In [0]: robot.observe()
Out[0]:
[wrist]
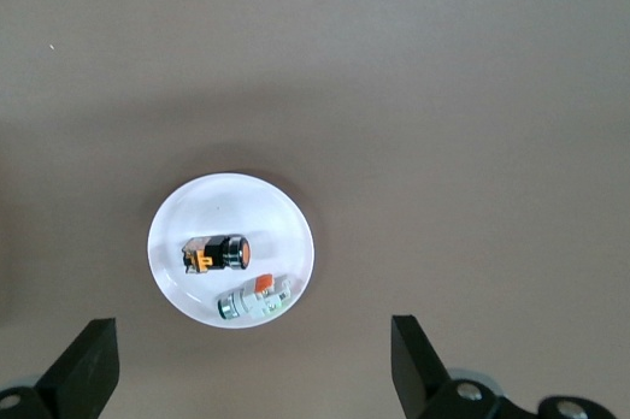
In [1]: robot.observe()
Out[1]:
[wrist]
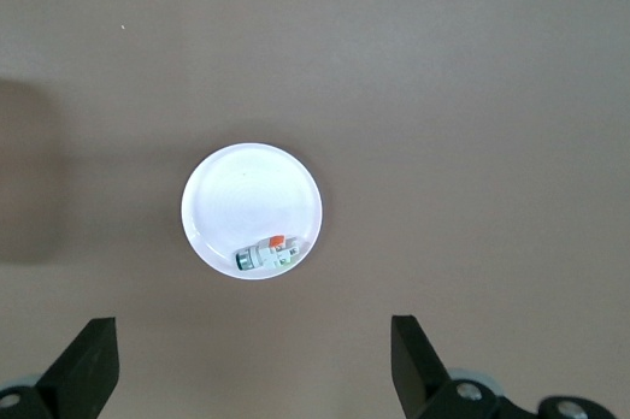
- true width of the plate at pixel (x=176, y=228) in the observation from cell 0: 18.7 cm
